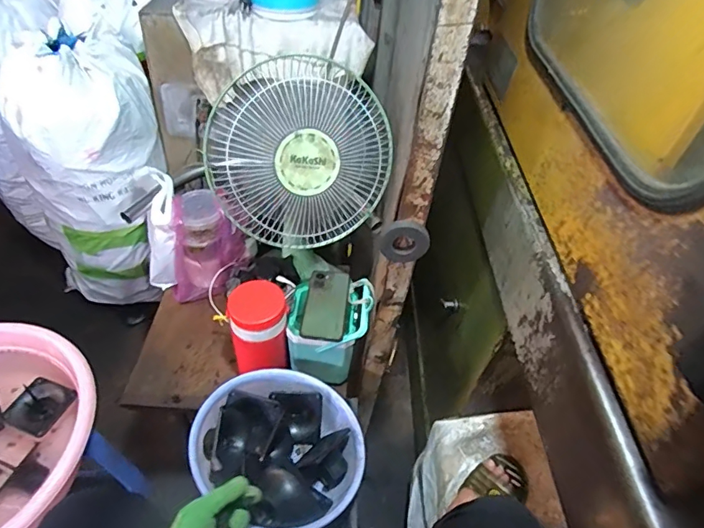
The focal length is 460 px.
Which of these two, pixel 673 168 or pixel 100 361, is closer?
pixel 673 168

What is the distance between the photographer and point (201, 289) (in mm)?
1067

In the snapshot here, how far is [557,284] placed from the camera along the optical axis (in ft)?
2.112

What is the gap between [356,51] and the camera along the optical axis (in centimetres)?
106.2

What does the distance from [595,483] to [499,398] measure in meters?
0.488

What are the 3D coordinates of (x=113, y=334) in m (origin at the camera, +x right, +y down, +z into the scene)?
(-0.872, 0.258, 1.629)

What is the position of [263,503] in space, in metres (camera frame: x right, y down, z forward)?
(-0.123, 0.331, 0.632)

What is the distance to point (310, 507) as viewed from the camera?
25.86 inches

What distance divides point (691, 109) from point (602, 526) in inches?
18.13

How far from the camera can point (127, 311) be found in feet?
5.055

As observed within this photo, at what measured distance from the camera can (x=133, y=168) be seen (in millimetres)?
1161

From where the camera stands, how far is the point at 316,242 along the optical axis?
0.907 metres

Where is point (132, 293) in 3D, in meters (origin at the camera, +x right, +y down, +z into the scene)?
(-0.717, 0.097, 1.460)

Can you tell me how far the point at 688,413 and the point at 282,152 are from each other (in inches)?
24.78

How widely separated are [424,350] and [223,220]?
2.204 ft

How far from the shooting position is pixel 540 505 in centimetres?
86.9

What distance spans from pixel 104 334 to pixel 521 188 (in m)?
1.510

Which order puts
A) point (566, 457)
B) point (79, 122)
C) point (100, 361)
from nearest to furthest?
point (566, 457), point (79, 122), point (100, 361)

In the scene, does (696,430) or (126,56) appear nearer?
(696,430)

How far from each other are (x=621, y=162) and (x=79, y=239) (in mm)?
1267

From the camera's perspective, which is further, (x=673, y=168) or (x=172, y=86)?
(x=172, y=86)

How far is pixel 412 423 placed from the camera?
1306mm

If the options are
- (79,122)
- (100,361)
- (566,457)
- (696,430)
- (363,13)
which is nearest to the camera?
(696,430)
